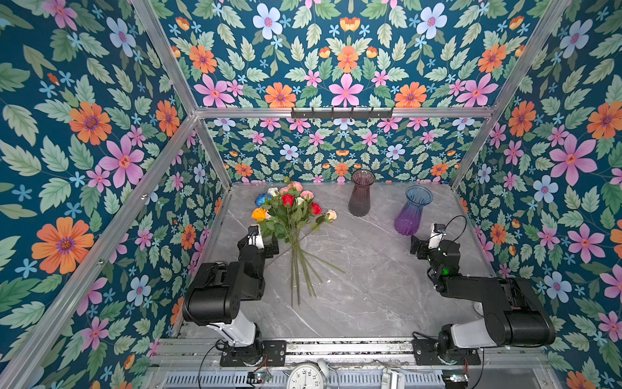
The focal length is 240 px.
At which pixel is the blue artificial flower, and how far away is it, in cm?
(260, 200), 103.7 cm
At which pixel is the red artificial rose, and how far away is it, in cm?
(286, 198), 104.4 cm
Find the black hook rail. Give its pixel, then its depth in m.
(372, 114), 0.919 m
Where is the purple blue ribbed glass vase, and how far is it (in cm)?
(408, 221), 96.7 cm
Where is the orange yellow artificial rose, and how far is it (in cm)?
(259, 214), 104.9 cm
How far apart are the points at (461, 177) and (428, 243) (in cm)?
55.9
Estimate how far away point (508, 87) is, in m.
0.86
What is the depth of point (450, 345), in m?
0.66
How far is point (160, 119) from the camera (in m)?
0.79
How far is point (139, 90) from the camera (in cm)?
70.2
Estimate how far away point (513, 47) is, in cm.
78.4
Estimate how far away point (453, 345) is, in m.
0.64
